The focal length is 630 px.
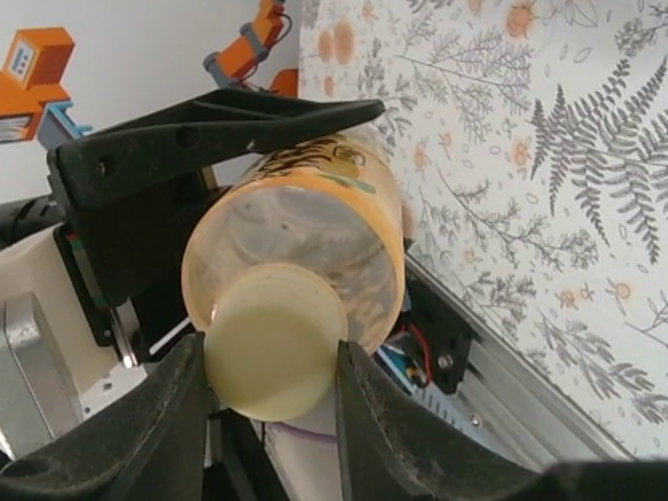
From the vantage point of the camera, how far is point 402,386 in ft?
2.045

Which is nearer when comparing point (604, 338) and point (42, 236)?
point (42, 236)

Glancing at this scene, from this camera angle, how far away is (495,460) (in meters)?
0.079

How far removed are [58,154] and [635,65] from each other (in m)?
0.282

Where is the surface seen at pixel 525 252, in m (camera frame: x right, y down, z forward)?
(0.126, 0.002, 0.429)

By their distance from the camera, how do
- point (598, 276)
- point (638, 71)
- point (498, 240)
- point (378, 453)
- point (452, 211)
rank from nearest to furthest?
1. point (378, 453)
2. point (638, 71)
3. point (598, 276)
4. point (498, 240)
5. point (452, 211)

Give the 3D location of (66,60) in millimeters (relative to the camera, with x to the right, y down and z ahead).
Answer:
(-283, -202, 650)

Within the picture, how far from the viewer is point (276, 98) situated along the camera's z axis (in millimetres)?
266

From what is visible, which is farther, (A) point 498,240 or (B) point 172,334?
(A) point 498,240

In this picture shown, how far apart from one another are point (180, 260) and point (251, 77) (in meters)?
0.545

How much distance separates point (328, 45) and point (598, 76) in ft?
1.100

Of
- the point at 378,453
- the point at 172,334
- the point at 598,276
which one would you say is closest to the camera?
the point at 378,453

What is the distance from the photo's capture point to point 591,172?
1.211 feet

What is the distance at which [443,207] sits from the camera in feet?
1.655

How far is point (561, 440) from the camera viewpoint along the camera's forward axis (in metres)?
0.429

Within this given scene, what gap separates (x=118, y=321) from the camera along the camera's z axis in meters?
0.232

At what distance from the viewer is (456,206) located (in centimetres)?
48.9

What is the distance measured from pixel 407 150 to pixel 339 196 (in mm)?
384

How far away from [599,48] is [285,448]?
823 mm

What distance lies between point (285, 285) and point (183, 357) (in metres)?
0.028

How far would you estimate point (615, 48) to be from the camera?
34.1 centimetres

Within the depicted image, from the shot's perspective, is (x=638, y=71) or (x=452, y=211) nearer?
(x=638, y=71)

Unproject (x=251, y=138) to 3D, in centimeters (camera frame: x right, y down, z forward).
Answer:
(-3.1, -4.1, 23.5)
